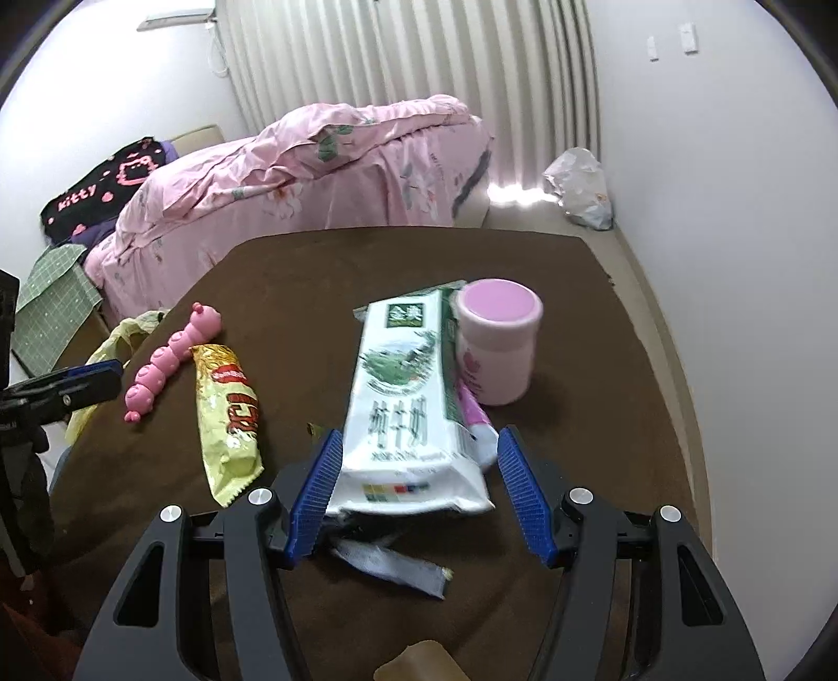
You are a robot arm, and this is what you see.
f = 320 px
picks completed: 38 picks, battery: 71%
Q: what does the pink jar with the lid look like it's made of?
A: probably plastic or ceramic
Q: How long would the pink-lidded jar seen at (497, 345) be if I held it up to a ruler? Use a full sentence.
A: Judging from the image, the pink-lidded jar seen at (497, 345) is about 8.1 centimeters long.
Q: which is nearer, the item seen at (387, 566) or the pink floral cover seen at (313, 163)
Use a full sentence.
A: Between the pink floral cover seen at (313, 163) and the item seen at (387, 566), the nearer to the camera turns out to be the item seen at (387, 566).
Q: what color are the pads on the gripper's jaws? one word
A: blue
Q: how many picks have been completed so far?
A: 38 picks have been completed.
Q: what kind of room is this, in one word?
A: bedroom
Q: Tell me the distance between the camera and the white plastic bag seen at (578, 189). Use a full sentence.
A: The white plastic bag seen at (578, 189) lies at roughly 137.7 centimeters from the camera.
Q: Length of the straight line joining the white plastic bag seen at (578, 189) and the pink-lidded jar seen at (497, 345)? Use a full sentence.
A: From the white plastic bag seen at (578, 189) to the pink-lidded jar seen at (497, 345) it is 165.8 centimeters.
